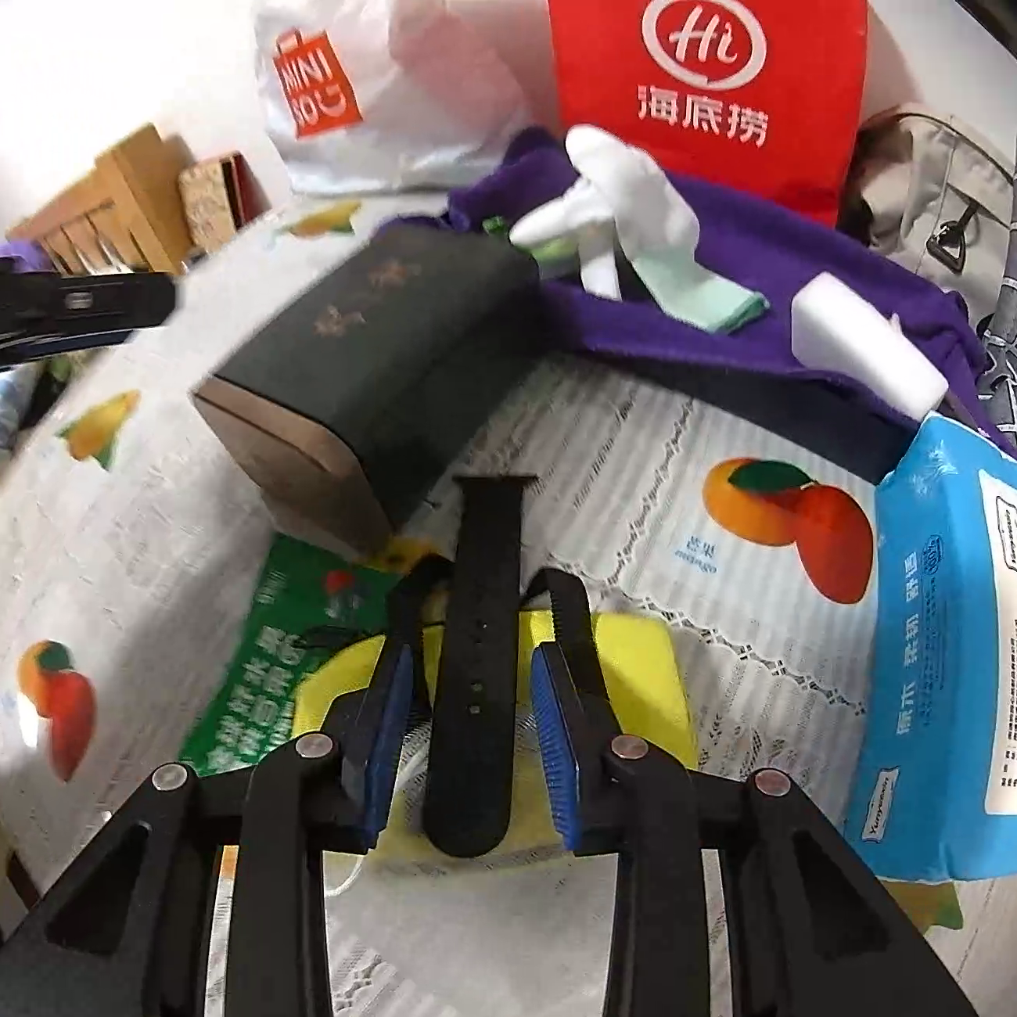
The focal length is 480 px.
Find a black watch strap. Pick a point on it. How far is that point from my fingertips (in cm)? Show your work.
Where the fingertips would meet: at (475, 664), depth: about 12.9 cm
Black watch strap: at (476, 686), depth: about 12.3 cm
Ahead = object depth - fingertip depth = 12.3 - 12.9 = -0.6 cm
Right of the fingertips: about 0.0 cm
Down from the fingertips: about 0.4 cm
Straight-line distance = sqrt(ahead^2 + right^2 + down^2) = sqrt((-0.6)^2 + 0.0^2 + 0.4^2) = 0.7 cm
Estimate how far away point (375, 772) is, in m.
0.07
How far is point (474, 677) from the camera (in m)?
0.12
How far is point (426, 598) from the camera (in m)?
0.15
